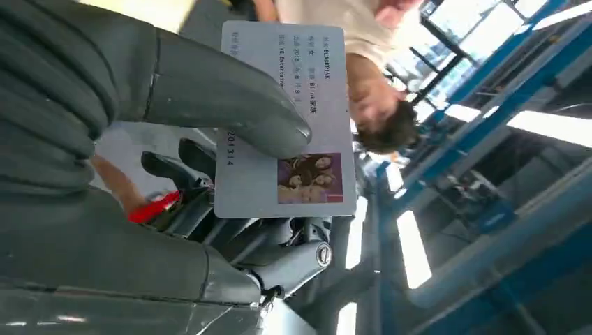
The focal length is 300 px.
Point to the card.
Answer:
(322, 129)

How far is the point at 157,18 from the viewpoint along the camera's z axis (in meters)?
0.54
